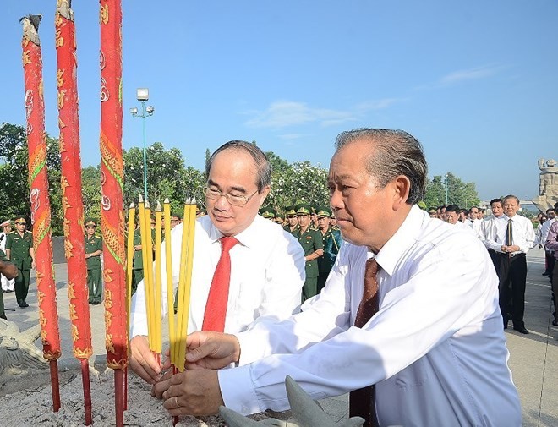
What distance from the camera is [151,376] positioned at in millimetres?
1767

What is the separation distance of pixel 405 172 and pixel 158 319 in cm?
95

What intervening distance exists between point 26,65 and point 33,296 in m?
11.4

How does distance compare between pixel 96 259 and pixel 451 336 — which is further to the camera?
pixel 96 259

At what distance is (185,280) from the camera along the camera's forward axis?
1.50 meters

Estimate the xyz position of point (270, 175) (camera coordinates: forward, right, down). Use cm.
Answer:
(232, -4, -18)

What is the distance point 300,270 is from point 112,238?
1.18 metres

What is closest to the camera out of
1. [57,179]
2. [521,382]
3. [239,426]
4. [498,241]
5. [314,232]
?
[239,426]

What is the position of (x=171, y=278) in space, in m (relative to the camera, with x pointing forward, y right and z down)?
(1.53, -0.34, 0.21)

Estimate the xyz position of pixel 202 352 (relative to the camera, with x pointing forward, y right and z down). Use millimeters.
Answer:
(1694, -270, 488)

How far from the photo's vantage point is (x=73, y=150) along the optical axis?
4.86 feet

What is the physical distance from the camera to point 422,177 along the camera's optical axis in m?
1.66

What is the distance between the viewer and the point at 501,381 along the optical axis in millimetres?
1556

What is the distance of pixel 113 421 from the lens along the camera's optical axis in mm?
1649

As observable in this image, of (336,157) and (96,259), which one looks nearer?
(336,157)

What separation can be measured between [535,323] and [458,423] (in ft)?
22.9

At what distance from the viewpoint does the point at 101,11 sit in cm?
138

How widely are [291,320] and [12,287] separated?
12.7 m

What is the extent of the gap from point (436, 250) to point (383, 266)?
214 mm

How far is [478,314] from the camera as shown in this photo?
152 cm

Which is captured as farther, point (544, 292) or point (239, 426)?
point (544, 292)

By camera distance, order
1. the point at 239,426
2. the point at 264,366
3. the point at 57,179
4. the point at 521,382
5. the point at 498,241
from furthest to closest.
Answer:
the point at 498,241 > the point at 57,179 > the point at 521,382 > the point at 264,366 > the point at 239,426

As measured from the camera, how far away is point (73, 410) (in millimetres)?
1729
